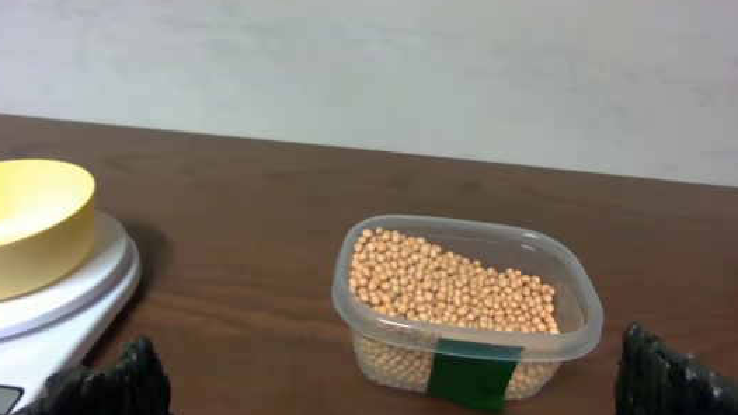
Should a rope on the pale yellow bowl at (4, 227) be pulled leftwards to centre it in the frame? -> No
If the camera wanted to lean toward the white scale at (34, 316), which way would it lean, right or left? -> Left
